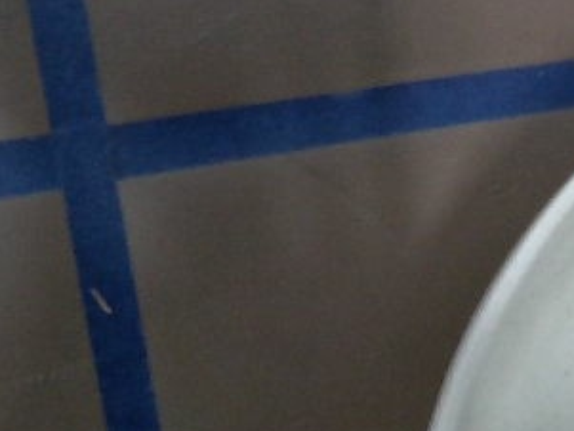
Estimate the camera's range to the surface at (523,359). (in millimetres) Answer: 184 mm.
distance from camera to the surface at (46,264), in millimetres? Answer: 173 mm.
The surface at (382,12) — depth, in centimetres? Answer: 19.1 cm.
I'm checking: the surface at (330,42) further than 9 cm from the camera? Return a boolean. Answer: True
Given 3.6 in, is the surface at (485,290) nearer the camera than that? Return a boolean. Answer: False
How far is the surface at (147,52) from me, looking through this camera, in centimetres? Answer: 17.9 cm.
